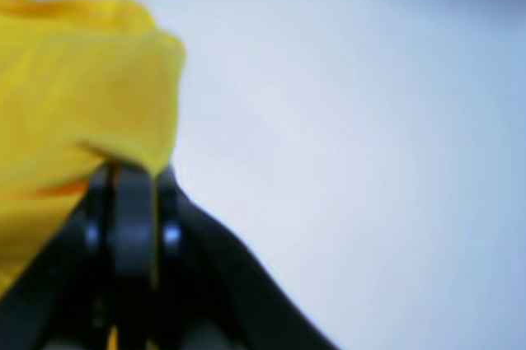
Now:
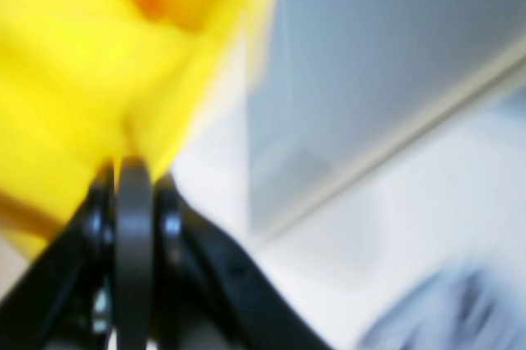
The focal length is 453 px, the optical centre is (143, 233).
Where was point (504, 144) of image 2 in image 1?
out of view
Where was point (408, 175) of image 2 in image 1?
out of view
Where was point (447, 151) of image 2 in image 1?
out of view
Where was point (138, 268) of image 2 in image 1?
moved
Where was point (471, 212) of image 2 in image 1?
out of view
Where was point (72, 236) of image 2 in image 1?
on the gripper
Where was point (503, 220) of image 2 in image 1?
out of view
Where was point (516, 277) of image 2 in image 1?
out of view
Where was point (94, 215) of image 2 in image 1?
on the gripper
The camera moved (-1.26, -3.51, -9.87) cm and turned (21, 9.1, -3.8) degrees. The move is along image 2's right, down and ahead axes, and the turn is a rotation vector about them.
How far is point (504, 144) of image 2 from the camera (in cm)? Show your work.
Same point in image 1: out of view, so can't triangulate
Depth by eye ≈ 61.5 cm
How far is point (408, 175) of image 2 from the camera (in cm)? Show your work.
Same point in image 1: out of view, so can't triangulate
Depth by eye ≈ 55.8 cm
